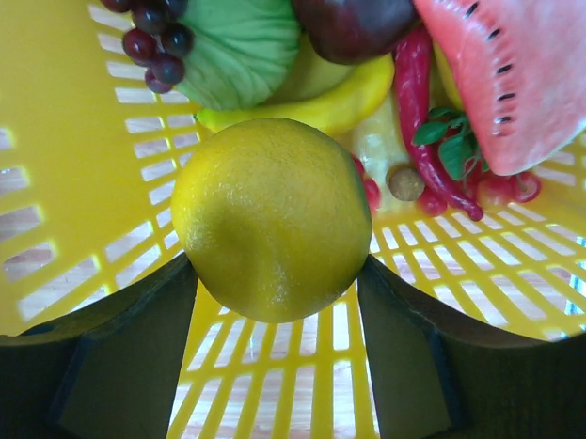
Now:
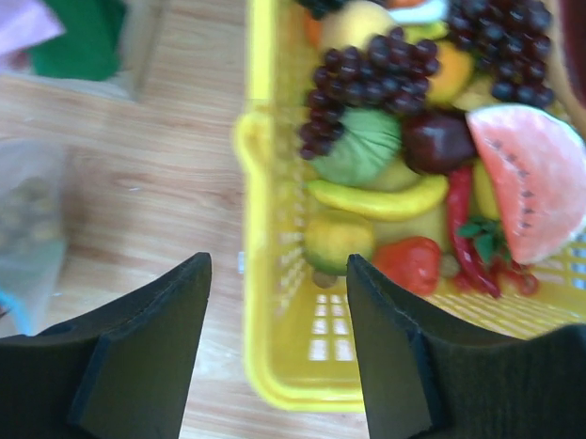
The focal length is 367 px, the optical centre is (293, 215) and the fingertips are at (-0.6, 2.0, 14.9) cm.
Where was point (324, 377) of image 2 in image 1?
out of view
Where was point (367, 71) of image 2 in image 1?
out of view
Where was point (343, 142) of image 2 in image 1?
[197, 53]
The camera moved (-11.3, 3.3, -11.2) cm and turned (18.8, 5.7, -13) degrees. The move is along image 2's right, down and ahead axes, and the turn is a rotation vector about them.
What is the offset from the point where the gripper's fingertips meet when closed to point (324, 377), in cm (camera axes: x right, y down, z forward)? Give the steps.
Match in image 1: out of view, so can't triangulate
Estimated depth ~ 19.0 cm
Right of the camera = (x - centre x) * depth / focal length = (324 - 293) * 19.0 / 367 = 1.6 cm
Down from the camera = (y - centre y) * depth / focal length = (377 - 215) * 19.0 / 367 = 8.4 cm
From the fingertips = (right, down, depth) - fingertips = (1.6, 8.4, 19.0) - (-0.6, 2.0, 14.9) = (2.2, 6.4, 4.1) cm
Is that point where the fingertips would close? no
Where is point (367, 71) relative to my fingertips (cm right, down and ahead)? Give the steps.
Match in image 1: out of view, so can't triangulate
Estimated depth ~ 30.0 cm
Right of the camera = (x - centre x) * depth / focal length = (367 - 293) * 30.0 / 367 = 6.0 cm
Down from the camera = (y - centre y) * depth / focal length = (71 - 215) * 30.0 / 367 = -11.8 cm
From the fingertips = (right, down, depth) - fingertips = (6.0, -11.8, 30.0) - (-0.6, 2.0, 14.9) = (6.6, -13.8, 15.1) cm
Is that point where the fingertips would close? no
